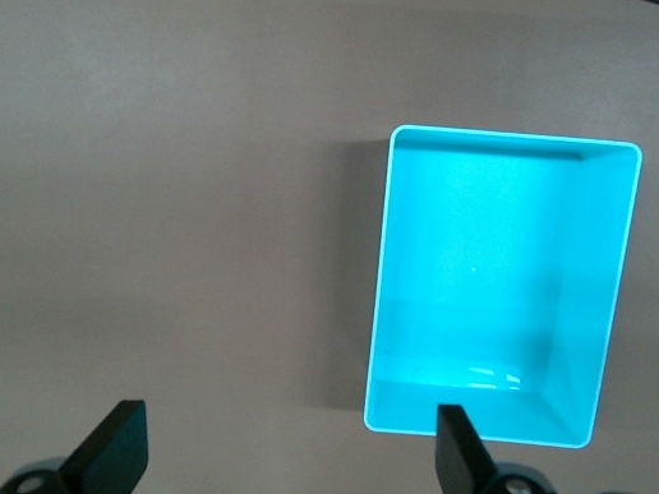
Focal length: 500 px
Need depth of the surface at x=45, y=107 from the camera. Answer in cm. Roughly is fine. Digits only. 55
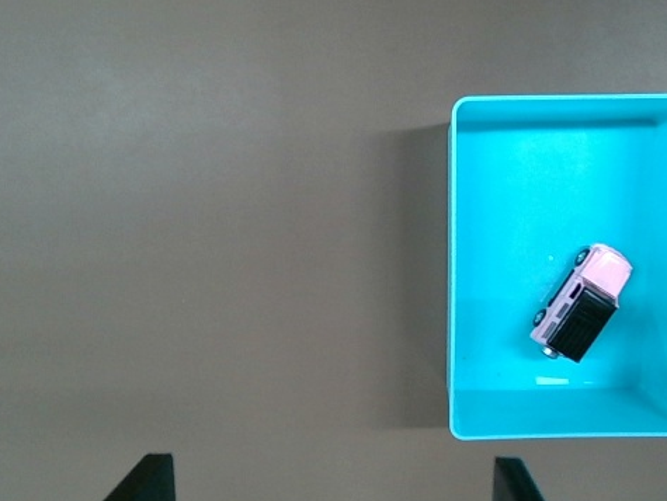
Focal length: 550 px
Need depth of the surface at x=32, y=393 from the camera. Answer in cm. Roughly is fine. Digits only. 62
